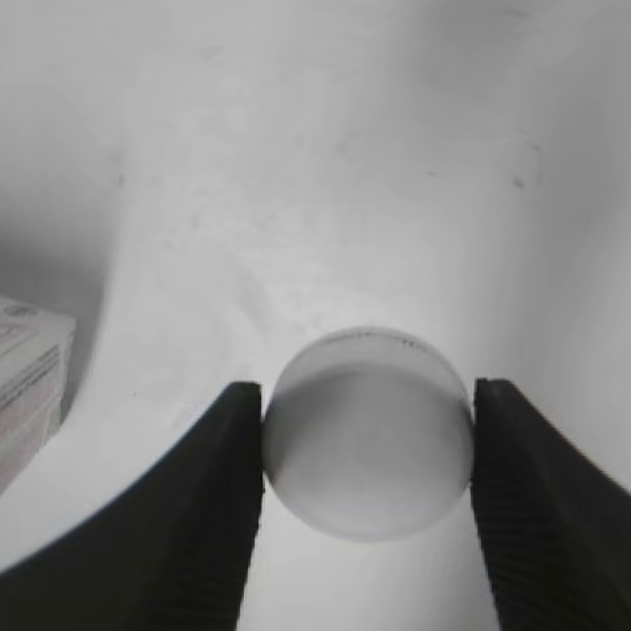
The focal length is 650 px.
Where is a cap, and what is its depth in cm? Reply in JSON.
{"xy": [366, 431], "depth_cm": 11.6}
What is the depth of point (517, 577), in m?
0.092
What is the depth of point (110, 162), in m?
0.258
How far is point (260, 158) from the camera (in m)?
0.257
